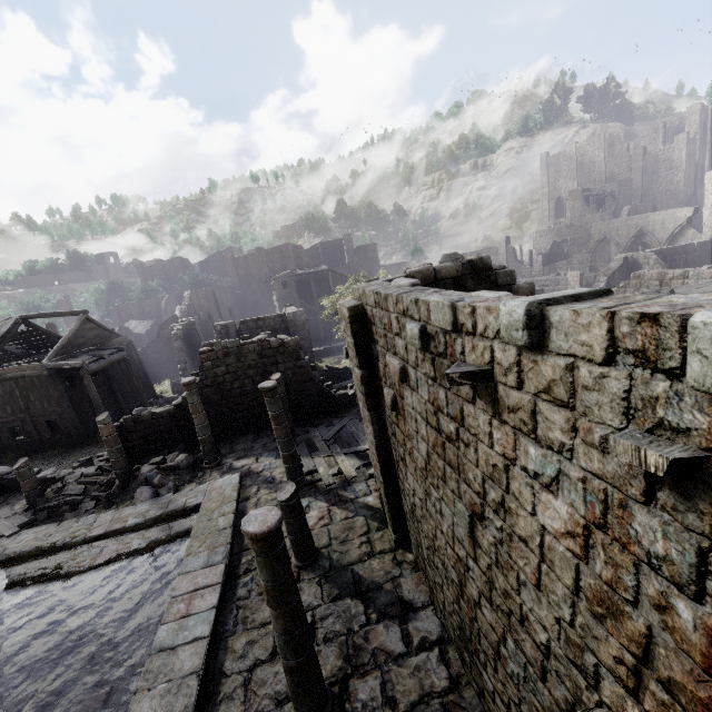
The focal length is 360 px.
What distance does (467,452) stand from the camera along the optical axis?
4.46 m

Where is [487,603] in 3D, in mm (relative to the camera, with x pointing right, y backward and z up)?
(1794, -4844, -3368)

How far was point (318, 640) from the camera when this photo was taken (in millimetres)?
7473

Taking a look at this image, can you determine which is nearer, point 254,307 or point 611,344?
point 611,344

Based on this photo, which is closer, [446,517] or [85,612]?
[446,517]

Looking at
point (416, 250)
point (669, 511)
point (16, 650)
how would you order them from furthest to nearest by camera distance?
point (416, 250) > point (16, 650) > point (669, 511)

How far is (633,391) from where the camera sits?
206cm

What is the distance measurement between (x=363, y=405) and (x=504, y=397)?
18.7ft

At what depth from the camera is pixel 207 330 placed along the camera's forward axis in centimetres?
4084

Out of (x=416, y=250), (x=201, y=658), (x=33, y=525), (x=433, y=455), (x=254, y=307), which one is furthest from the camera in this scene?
(x=416, y=250)

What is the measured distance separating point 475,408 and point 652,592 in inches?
82.0

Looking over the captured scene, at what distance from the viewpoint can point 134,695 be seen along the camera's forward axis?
724 cm

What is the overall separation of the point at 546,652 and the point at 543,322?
3.43 metres

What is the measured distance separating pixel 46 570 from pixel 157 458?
4.86 m

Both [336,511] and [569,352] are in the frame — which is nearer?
[569,352]

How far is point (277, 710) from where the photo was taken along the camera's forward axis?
637cm

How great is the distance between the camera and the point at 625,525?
2297mm

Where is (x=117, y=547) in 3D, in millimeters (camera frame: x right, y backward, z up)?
(-7913, -11805, -6363)

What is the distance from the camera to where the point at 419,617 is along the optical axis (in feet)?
25.0

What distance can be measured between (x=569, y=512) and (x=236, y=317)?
183ft

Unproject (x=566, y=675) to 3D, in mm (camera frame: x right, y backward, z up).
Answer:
(1979, -3342, -3002)

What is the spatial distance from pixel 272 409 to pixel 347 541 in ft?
15.4

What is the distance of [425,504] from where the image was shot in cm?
667
